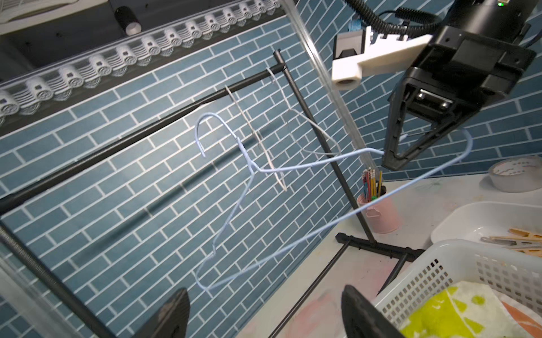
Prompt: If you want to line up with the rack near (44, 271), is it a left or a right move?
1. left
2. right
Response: 1

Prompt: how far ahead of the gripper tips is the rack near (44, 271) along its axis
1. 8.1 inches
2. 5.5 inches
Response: 2

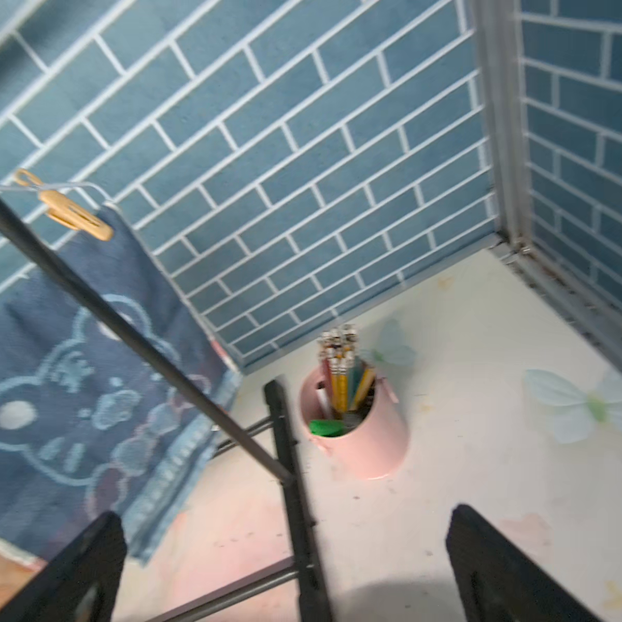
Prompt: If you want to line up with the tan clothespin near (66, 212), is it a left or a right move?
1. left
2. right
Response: 1

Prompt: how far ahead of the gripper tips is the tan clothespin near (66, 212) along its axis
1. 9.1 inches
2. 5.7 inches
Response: 1

